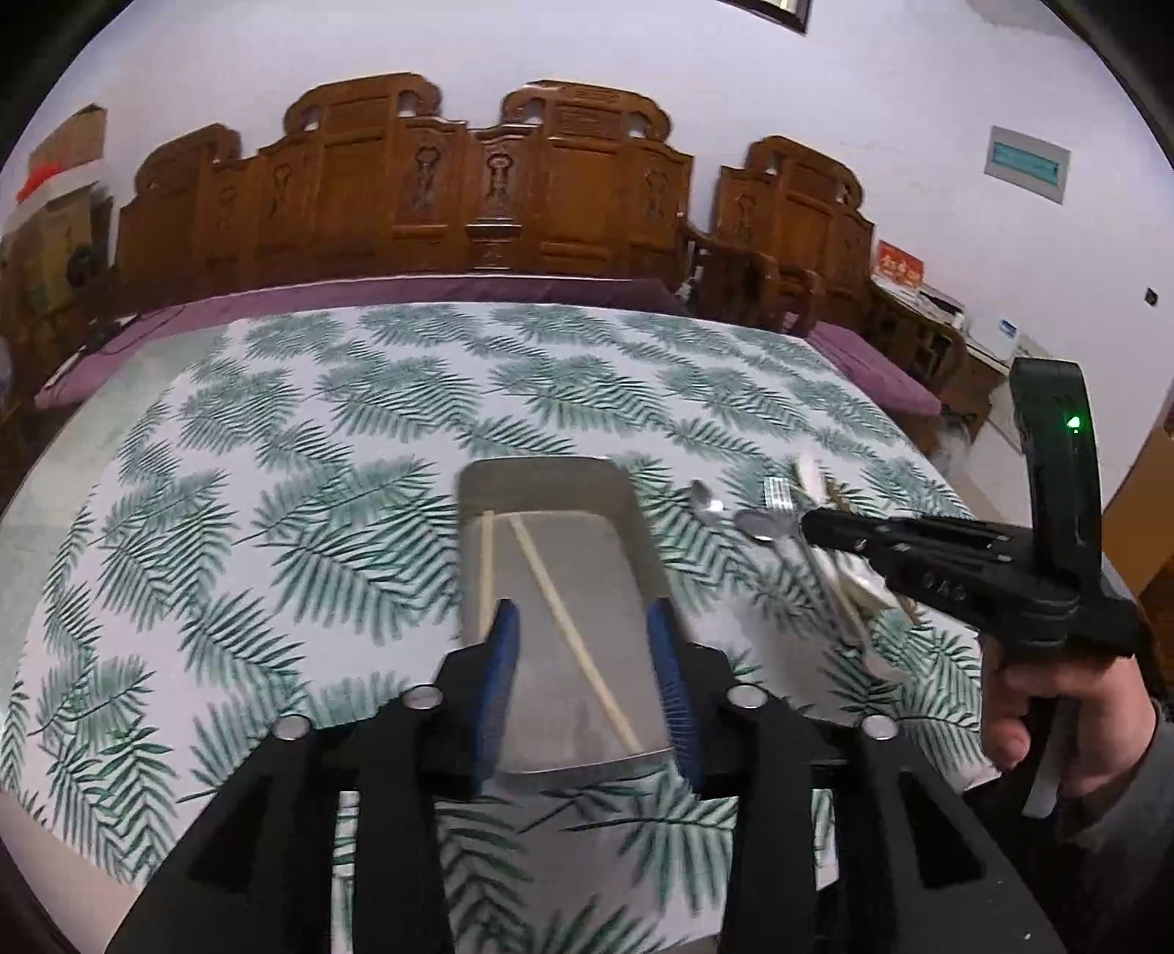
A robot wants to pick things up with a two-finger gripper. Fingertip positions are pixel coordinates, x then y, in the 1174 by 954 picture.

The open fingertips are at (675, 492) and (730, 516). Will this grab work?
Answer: Yes

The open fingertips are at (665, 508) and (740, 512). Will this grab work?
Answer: Yes

